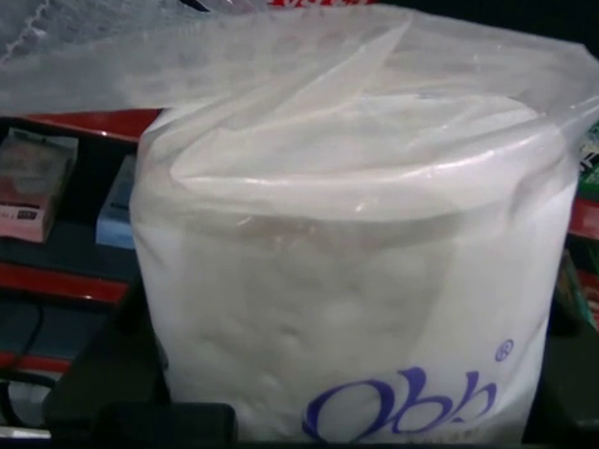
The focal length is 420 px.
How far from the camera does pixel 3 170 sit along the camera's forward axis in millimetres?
708

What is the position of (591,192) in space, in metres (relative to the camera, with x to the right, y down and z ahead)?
(0.310, -0.034, 0.443)

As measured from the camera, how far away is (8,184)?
2.293ft

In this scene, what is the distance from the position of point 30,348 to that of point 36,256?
1.336 feet

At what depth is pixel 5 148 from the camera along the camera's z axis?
28.62 inches

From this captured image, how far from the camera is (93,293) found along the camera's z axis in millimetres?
700

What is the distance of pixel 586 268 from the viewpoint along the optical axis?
961 mm

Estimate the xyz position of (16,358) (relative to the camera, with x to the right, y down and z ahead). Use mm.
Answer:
(-649, 307, 950)

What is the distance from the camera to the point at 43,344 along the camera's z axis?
3.182 feet

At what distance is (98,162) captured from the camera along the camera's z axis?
791 millimetres

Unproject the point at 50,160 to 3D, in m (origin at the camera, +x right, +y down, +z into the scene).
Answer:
(-0.443, -0.115, 0.740)

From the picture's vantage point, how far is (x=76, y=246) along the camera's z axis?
71.2cm

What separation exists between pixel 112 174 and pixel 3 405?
60.0 centimetres

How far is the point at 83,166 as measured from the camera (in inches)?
30.65
